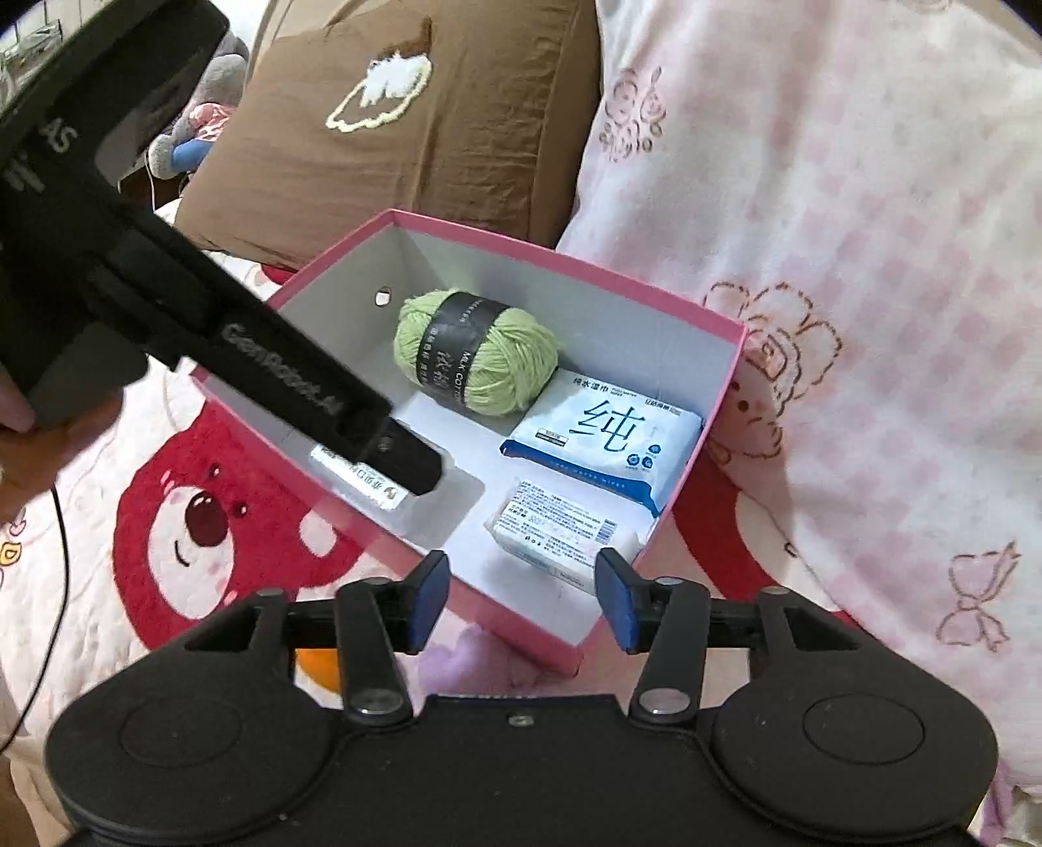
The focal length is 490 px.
If I flick the plush toy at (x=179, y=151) sideways toward whichever left-or-right border of the image is farthest, does it go left or right?
Options: right | left
right
Scanning the photo from right to left, which object comes up first: the green yarn ball or the plush toy?
Options: the plush toy | the green yarn ball
the green yarn ball
If the frame stays fixed, which way must the picture move to put the pink checked pillow at (x=830, y=172) in the centre, right or left?
Options: left | right
left
If the camera moved only as far as the blue-and-white wipes pack is away, would it still fall short of the plush toy?
Options: yes | no
yes
